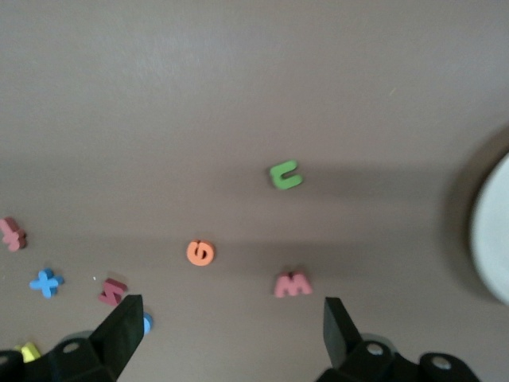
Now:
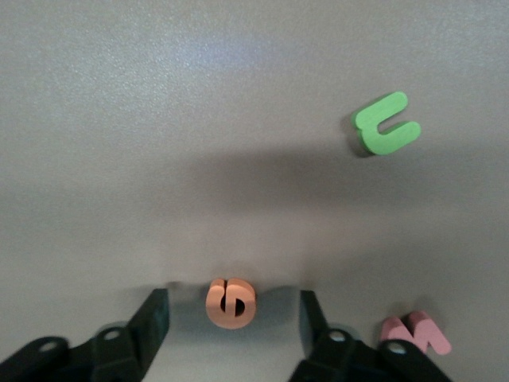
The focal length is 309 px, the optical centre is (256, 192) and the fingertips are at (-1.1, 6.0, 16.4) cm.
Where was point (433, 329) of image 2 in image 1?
[303, 280]
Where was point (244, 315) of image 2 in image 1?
[207, 259]
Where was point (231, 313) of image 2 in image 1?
[199, 256]
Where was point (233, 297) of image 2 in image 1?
[202, 249]
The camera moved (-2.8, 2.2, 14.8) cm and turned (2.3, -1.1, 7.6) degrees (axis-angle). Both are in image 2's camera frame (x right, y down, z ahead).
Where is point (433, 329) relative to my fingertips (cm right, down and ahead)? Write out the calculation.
Match in image 1: (303, 280)
Lens distortion: small
Corrected for the turn = (303, 280) rotated by (-2.3, 1.1, -7.6) degrees = (322, 286)
Shift in x = 322 - 433 = -111 px
Pixels from centre = 322 - 256 = 66 px
Depth = (focal length * move right - pixels from centre * move ahead) / shift = (309 * (-2.8) - 66 * 14.8) / (-111) = (-865.2 - 976.8) / (-111) = -1842 / (-111) = 16.6 cm
Right of the camera ~ 9.6 cm
Down from the camera ~ 7.5 cm
Offset = (right, down, depth) - fingertips = (9.6, 7.5, 16.6) - (-1.1, 6.0, 16.4) = (10.7, 1.5, 0.2) cm
If I closed now, would that point be between the fingertips? no
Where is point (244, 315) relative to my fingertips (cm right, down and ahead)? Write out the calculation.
Match in image 1: (207, 259)
Lens distortion: small
Corrected for the turn = (207, 259) rotated by (-2.3, 1.1, -7.6) degrees = (223, 277)
Shift in y = 277 - 315 = -38 px
Pixels from centre = 277 - 192 = 85 px
Depth = (focal length * move down - pixels from centre * move ahead) / shift = (309 * 2.2 - 85 * 14.8) / (-38) = (679.8 - 1258) / (-38) = -578.2 / (-38) = 15.2 cm
Right of the camera = (x - centre x) * depth / focal length = (244 - 256) * 15.2 / 309 = -0.6 cm
Down from the camera = (y - centre y) * depth / focal length = (315 - 192) * 15.2 / 309 = 6.1 cm
Offset = (right, down, depth) - fingertips = (-0.6, 6.1, 15.2) - (-1.1, 6.0, 16.4) = (0.5, 0.1, -1.2) cm
If I closed now, would that point be between the fingertips? yes
